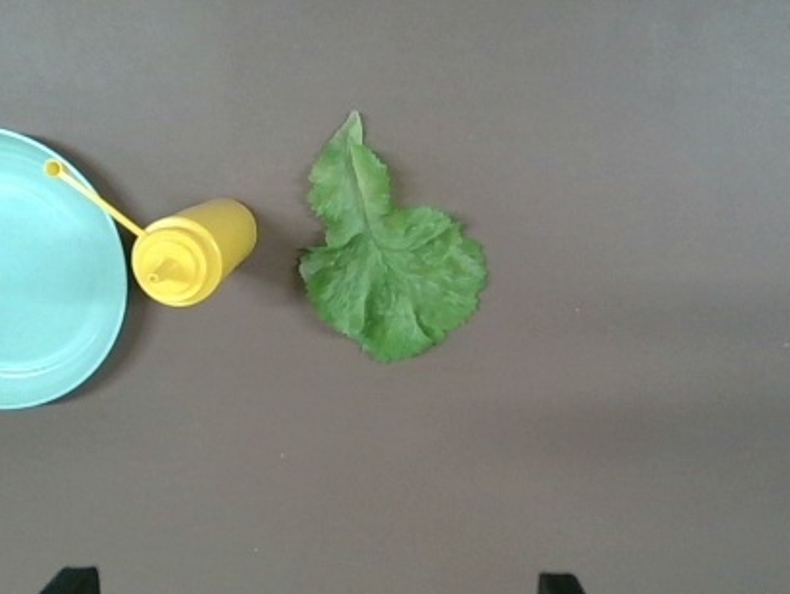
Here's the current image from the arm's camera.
> In cm, what are the coordinates of the lettuce leaf in a camera-aligned frame (x right, y down, z forward) whose origin is the gripper's fingertip point?
(2.2, -9.5, 35.7)
> Compute the position of the bottle relative to the camera in cm. Axis convention: x right, y down, z forward.
(-9.4, -3.4, 38.2)
